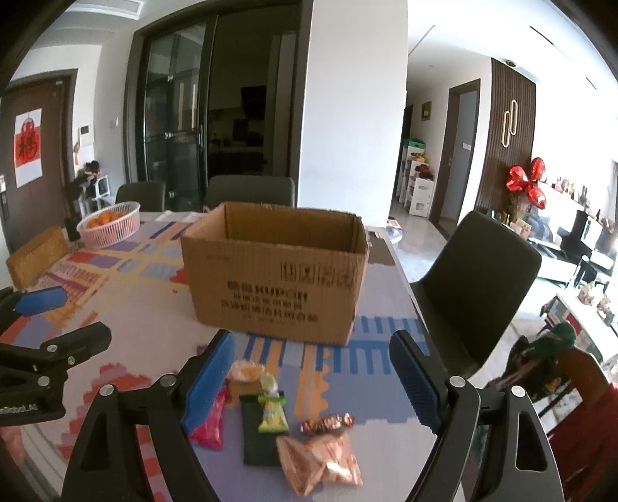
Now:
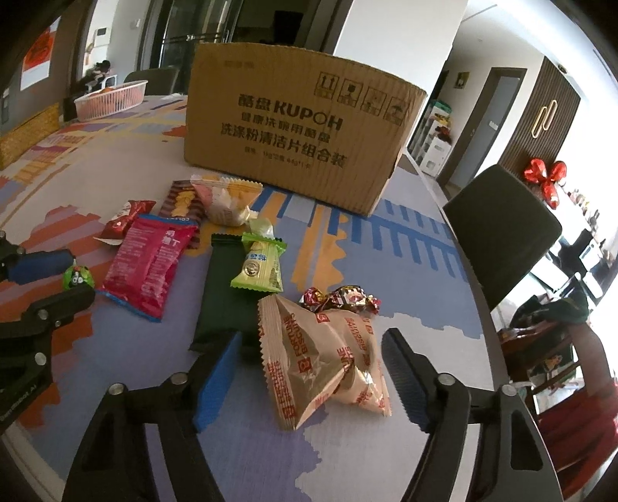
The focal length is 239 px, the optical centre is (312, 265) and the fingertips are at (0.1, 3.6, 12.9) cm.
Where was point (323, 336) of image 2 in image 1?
[310, 456]
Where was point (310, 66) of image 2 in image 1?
[272, 258]
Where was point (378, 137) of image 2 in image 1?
[336, 300]
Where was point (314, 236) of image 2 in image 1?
[306, 375]
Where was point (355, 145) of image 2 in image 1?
[322, 307]
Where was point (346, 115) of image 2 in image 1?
[309, 289]
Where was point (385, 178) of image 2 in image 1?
[350, 321]
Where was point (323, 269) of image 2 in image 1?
[314, 401]
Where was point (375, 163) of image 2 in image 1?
[339, 314]
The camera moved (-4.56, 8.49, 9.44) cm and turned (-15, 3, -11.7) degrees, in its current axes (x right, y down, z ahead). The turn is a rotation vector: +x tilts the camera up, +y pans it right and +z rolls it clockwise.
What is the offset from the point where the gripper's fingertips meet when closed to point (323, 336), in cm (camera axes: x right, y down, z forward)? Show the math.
In image 1: (310, 456)
Lens distortion: too large to triangulate
Depth ≈ 10.2 cm
Right of the camera = (x - centre x) * depth / focal length = (323 - 312) * 10.2 / 239 = 0.5 cm
Down from the camera = (y - centre y) * depth / focal length = (336 - 265) * 10.2 / 239 = 3.0 cm
Offset = (right, down, depth) - fingertips = (0.5, 3.0, 10.2) - (0.1, 3.6, 12.9) = (0.4, -0.6, -2.7) cm
Between the fingers? maybe
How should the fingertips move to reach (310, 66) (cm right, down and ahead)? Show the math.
In image 1: (272, 258)
Lens distortion: too large to triangulate
Depth ≈ 14.9 cm
Right of the camera ≈ -0.2 cm
Down from the camera ≈ -16.9 cm
Offset = (right, down, depth) - fingertips = (-0.2, -16.9, 14.9) - (0.1, 3.6, 12.9) = (-0.3, -20.5, 2.0) cm
Between the fingers? no
